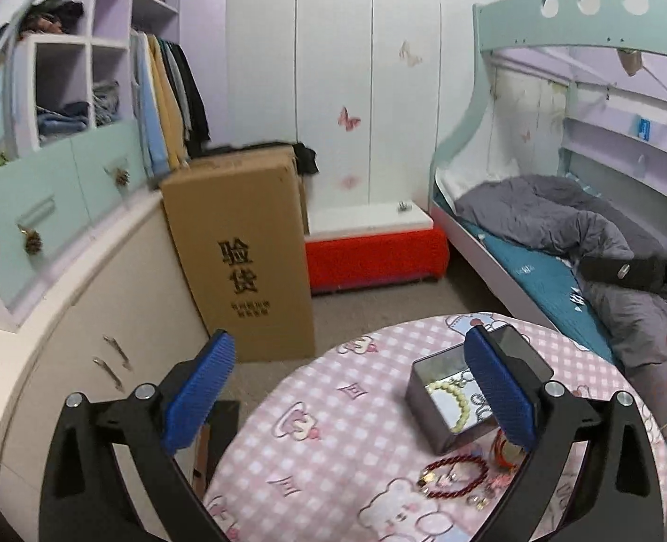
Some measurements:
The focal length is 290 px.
Q1. Report the depth value at the surface at (550,445).
A1. 44 mm

Q2. Report the depth value at the surface at (447,98).
A2. 1302 mm

Q3. Report the depth value at the surface at (518,297).
A3. 922 mm

Q4. Report the depth value at the surface at (246,21).
A4. 967 mm

Q5. Report the depth value at the surface at (318,356).
A5. 1244 mm

Q6. Report the depth value at the surface at (451,111).
A6. 1348 mm

Q7. What's the range from the camera to the surface at (546,204)?
A7. 1117 mm

